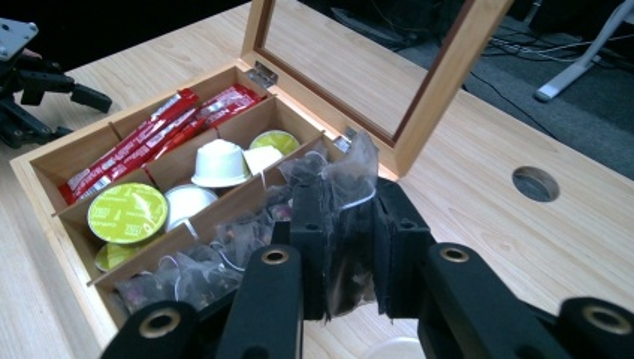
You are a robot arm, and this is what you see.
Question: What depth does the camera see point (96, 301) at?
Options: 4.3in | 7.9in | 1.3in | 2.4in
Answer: 7.9in

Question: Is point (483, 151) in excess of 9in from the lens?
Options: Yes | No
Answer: Yes

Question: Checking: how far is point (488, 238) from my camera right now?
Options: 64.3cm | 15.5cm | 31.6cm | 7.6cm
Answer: 31.6cm

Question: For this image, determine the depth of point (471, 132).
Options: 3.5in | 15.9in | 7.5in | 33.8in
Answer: 15.9in

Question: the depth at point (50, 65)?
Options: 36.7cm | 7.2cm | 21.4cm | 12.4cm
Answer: 36.7cm

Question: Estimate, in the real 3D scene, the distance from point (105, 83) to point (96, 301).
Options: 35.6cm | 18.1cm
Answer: 35.6cm

